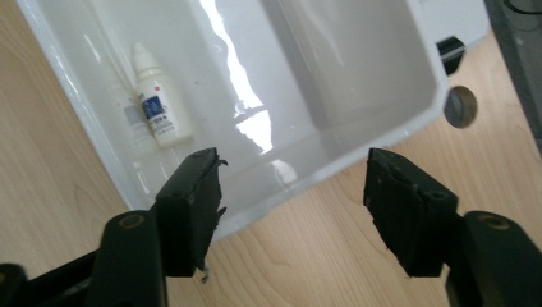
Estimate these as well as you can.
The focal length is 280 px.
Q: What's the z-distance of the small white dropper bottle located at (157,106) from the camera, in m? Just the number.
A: 0.238
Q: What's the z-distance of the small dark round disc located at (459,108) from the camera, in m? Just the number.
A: 0.318
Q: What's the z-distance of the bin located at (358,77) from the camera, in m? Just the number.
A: 0.237
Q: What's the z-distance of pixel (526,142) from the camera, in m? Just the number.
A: 0.341
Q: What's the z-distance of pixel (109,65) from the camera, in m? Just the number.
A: 0.231
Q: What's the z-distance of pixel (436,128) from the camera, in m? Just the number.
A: 0.309
